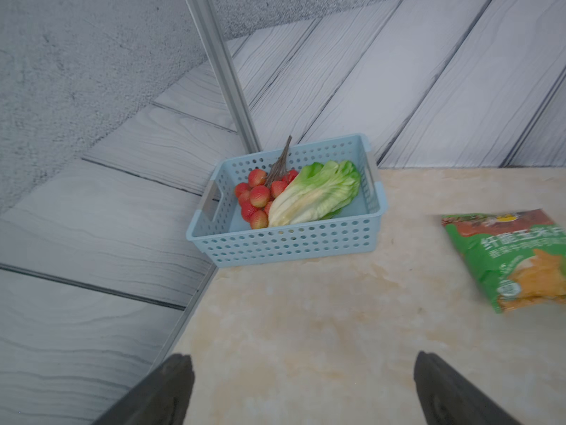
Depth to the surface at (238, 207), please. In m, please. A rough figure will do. 0.47
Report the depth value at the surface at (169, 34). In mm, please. 446
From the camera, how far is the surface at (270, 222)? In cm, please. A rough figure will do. 34
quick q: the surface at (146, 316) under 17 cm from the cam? No
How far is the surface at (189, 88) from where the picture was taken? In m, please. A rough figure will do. 0.48
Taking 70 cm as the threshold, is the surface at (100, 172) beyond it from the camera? No
